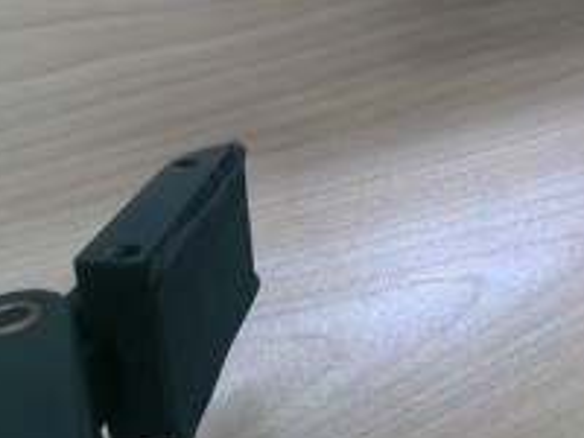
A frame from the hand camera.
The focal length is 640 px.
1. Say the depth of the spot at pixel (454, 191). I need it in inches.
6.7 in
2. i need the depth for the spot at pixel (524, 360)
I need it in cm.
14.6 cm
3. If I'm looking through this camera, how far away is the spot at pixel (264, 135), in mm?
176 mm
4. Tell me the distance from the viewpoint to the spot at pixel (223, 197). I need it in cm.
9.5 cm
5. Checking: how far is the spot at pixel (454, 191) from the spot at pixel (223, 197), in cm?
9.2 cm
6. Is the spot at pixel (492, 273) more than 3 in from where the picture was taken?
yep
